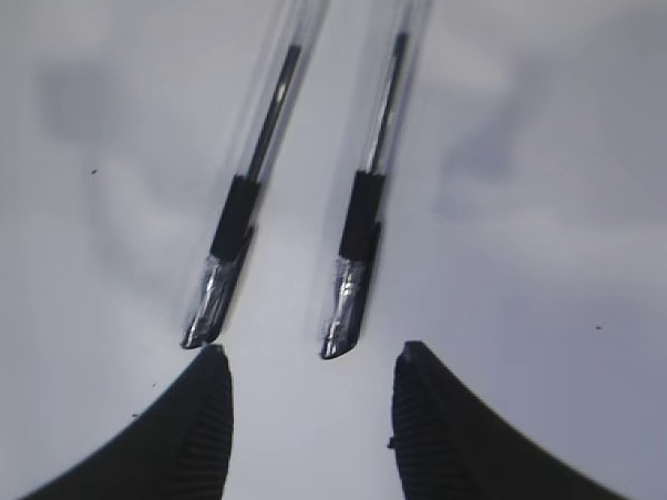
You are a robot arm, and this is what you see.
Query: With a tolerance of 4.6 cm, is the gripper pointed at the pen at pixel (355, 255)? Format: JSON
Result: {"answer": true}
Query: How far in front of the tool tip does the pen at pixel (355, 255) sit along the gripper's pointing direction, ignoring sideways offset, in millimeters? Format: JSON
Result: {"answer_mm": 69}
